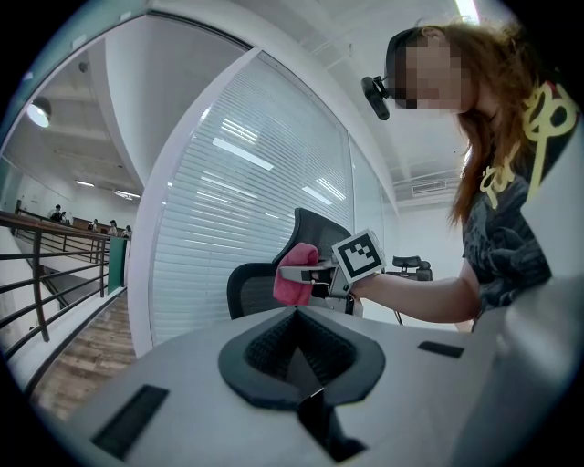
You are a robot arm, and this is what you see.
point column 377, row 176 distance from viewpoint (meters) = 1.85
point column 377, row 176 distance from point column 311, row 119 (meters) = 1.55
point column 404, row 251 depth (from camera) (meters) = 3.16
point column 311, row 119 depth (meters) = 0.83
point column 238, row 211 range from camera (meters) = 0.44
